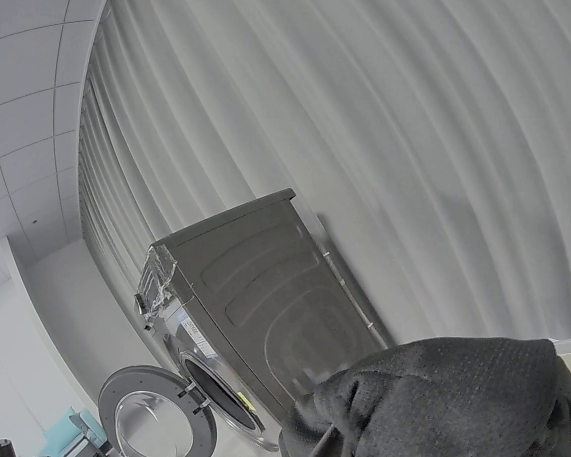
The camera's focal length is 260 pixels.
* **the spot at (279,309) range from camera:** 57cm.
* **the spot at (176,326) depth:** 55cm.
* **the spot at (475,183) distance to camera:** 53cm.
* **far object the spot at (239,443) vs the spot at (188,424):** The spot at (239,443).
* **the spot at (369,328) distance from lens:** 70cm.
* **the spot at (432,169) z distance from camera:** 63cm.
